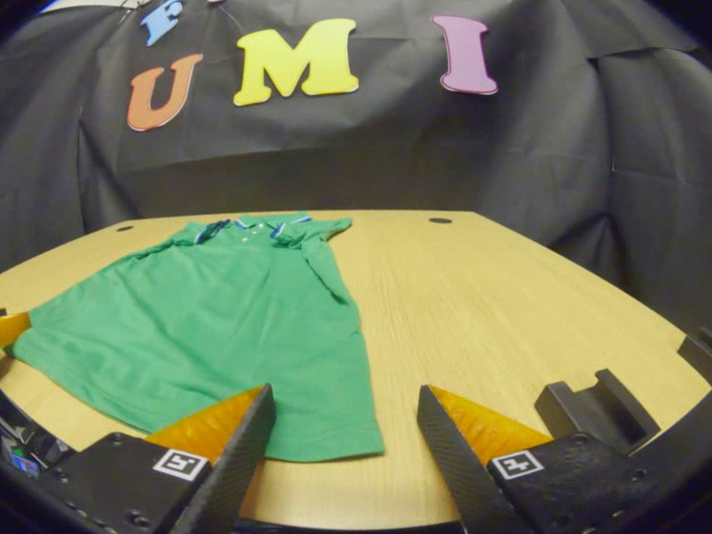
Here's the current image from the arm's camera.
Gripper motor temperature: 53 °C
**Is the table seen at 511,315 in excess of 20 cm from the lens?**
Yes

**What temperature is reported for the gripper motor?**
The reported gripper motor temperature is 53 °C.

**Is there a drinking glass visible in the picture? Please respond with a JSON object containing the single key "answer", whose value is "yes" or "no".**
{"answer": "no"}

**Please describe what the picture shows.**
A green collared shirt lies on a light wooden table in front of a black backdrop decorated with colourful letters, with the black and orange fingers of a gripper in the foreground.

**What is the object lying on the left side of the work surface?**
A green collared shirt

